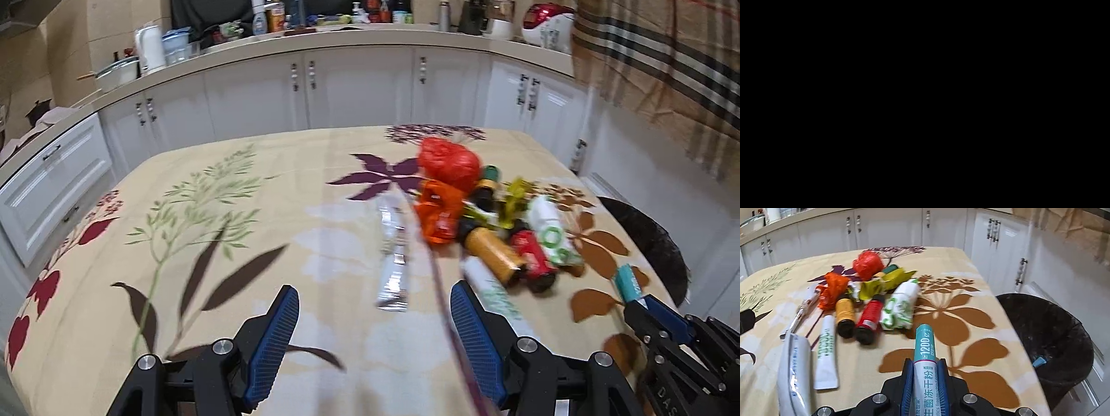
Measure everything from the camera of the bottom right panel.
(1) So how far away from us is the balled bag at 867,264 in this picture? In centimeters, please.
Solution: 26.9
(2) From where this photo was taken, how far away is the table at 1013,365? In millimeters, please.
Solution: 160
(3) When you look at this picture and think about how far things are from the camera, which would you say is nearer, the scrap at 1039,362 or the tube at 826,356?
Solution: tube
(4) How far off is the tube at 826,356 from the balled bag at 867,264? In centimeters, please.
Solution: 16.9
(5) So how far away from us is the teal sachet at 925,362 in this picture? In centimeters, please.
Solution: 11.3
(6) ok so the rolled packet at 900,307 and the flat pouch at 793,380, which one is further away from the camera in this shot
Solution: rolled packet
